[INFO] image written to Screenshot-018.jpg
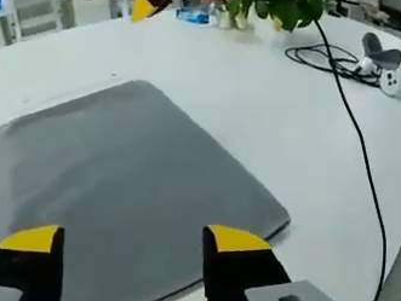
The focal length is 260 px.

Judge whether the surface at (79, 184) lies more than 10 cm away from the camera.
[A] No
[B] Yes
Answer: B
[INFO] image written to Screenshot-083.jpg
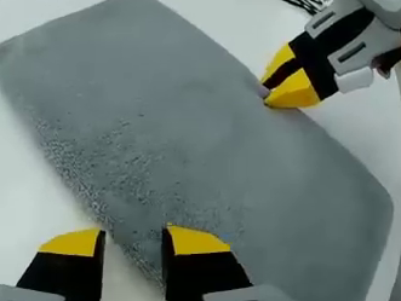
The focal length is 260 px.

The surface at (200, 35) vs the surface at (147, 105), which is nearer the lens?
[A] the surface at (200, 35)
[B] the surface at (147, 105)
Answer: B
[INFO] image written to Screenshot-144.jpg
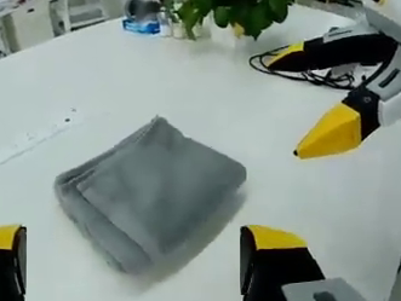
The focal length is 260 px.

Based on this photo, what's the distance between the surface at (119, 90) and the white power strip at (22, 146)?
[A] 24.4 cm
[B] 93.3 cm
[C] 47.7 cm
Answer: A
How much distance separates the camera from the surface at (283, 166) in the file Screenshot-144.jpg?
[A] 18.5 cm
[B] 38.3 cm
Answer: B
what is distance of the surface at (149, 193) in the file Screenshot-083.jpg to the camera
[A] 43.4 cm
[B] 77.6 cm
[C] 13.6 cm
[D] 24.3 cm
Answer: C
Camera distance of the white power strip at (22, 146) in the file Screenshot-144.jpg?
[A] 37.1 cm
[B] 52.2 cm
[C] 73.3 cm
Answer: A
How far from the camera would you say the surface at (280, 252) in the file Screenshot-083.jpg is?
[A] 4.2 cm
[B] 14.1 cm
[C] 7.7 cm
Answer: B
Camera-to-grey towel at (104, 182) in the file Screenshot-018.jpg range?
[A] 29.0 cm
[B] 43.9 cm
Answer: A
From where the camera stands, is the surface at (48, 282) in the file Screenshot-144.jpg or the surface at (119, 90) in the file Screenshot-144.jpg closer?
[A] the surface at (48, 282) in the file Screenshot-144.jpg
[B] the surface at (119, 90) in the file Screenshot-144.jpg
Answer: A
